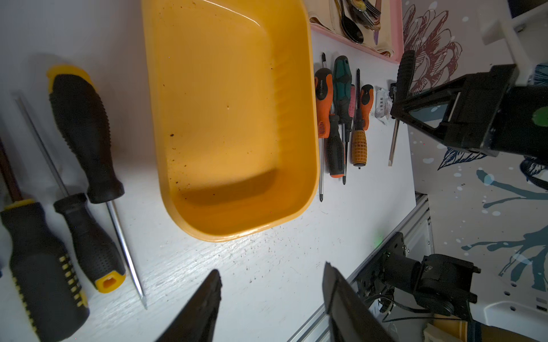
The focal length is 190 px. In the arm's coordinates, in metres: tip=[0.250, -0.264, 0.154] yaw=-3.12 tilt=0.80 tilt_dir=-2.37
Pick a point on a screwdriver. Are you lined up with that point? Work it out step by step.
Screwdriver: at (52, 295)
Spot straight below the gripper: (218, 238)
Error right in the picture ~ -0.098 m
Error up in the picture ~ -0.027 m
Picture right, in the arm's axes = (cos(yaw), sin(yaw)) = (cos(-3.12), sin(-3.12)) = (-1.000, -0.022)
Picture up, in the arm's axes = (-sin(yaw), cos(yaw)) = (0.022, -1.000)
Move = error right * picture right + error up * picture up = -0.098 * (-1.000, -0.022) + (-0.027) * (0.022, -1.000) = (0.097, 0.029) m
Target = tip + move = (0.250, -0.264) + (0.097, 0.029) = (0.347, -0.235) m
Length of the move = sqrt(0.097**2 + 0.029**2) = 0.101 m
Lined up (within 0.02 m)? 0.101 >= 0.02, so no
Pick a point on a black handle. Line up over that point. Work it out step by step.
Black handle: at (77, 105)
Spot straight below the gripper: (218, 238)
Error right in the picture ~ -0.088 m
Error up in the picture ~ 0.094 m
Picture right, in the arm's axes = (cos(yaw), sin(yaw)) = (cos(-3.12), sin(-3.12)) = (-1.000, -0.022)
Picture up, in the arm's axes = (-sin(yaw), cos(yaw)) = (0.022, -1.000)
Move = error right * picture right + error up * picture up = -0.088 * (-1.000, -0.022) + 0.094 * (0.022, -1.000) = (0.090, -0.092) m
Target = tip + move = (0.250, -0.264) + (0.090, -0.092) = (0.340, -0.356) m
Length of the move = sqrt(0.090**2 + (-0.092)**2) = 0.129 m
Lined up before moving (within 0.02 m)? 0.129 >= 0.02, so no
